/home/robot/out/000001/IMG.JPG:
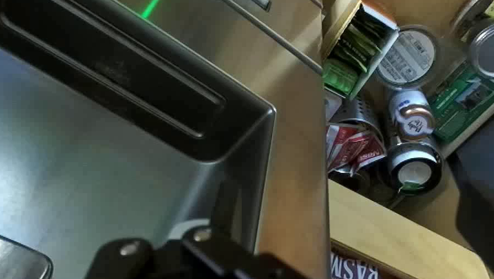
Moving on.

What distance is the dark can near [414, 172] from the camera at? 714 mm
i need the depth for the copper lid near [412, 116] 658 mm
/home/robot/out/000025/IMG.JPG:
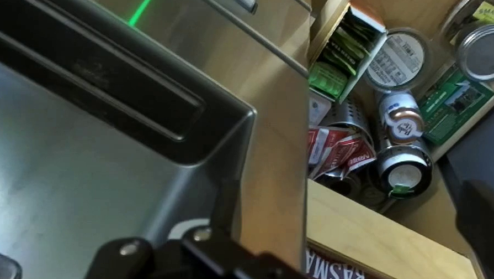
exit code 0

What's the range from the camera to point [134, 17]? 311 mm
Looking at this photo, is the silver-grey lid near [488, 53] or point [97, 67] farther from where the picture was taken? the silver-grey lid near [488, 53]
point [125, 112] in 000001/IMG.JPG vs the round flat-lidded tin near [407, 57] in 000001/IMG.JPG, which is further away the round flat-lidded tin near [407, 57] in 000001/IMG.JPG
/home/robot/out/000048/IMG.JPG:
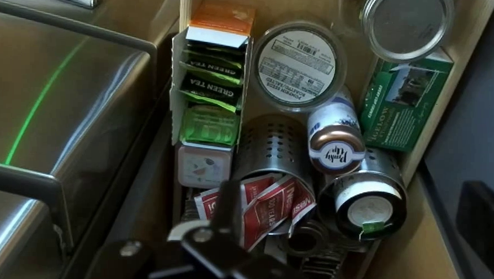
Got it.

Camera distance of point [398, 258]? 566 mm
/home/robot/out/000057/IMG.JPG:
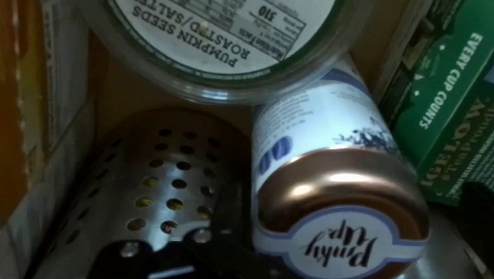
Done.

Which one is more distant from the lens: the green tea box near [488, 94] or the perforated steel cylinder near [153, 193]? the perforated steel cylinder
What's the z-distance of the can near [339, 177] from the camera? 135 mm
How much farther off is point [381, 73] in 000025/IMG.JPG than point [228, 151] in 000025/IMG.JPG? 385 mm
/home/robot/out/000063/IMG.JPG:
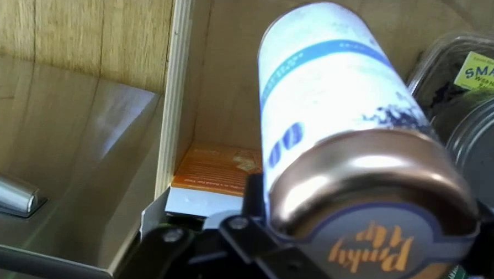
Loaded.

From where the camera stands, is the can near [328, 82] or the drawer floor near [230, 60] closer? the can
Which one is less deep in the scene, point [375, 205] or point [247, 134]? point [375, 205]
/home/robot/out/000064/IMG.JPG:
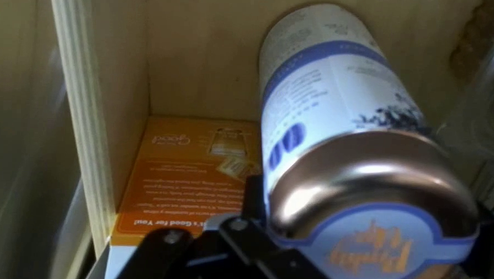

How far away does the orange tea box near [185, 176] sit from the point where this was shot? 208 mm
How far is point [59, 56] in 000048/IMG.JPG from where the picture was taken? 413 mm
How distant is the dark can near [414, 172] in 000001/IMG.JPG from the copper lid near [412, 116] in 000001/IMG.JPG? 114 mm
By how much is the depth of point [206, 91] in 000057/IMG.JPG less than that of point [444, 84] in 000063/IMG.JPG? 112 mm
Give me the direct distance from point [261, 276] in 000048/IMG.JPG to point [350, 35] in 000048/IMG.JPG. 427 mm
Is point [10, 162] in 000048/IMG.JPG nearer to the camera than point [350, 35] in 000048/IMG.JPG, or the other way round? point [10, 162] in 000048/IMG.JPG
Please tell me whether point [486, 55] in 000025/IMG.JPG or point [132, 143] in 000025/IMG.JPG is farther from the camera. point [486, 55] in 000025/IMG.JPG
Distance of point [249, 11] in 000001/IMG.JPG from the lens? 436 mm
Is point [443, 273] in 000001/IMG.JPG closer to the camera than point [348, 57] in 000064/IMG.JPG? no
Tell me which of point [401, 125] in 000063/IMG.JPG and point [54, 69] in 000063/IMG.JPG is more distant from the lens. point [54, 69] in 000063/IMG.JPG
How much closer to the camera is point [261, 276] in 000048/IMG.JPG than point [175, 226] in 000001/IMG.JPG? 213 mm
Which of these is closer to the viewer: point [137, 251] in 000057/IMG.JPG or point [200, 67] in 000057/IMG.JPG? point [137, 251] in 000057/IMG.JPG
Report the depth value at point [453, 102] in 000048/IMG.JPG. 485 mm
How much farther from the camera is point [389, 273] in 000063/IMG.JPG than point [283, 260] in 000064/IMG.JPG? 31 mm
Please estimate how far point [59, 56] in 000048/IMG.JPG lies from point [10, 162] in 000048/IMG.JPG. 159 mm
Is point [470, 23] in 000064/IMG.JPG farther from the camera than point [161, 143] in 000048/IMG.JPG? no
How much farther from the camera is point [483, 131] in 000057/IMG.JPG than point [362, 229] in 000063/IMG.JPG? 58 mm
